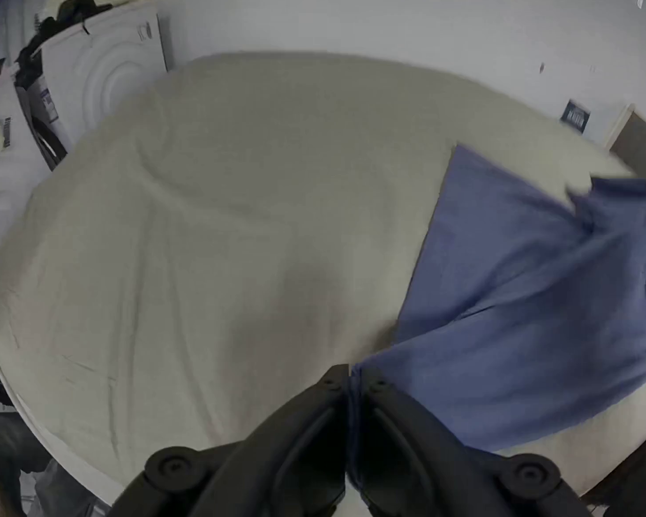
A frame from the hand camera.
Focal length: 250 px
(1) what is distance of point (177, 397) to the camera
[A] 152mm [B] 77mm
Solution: [A] 152mm
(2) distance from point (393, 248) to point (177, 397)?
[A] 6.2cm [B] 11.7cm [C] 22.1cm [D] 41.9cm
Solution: [C] 22.1cm
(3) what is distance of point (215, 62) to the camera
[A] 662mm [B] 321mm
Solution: [A] 662mm
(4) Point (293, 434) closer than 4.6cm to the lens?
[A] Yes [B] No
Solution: [B] No
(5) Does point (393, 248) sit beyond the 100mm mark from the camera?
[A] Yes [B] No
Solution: [A] Yes
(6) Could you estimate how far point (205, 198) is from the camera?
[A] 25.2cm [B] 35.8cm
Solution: [A] 25.2cm
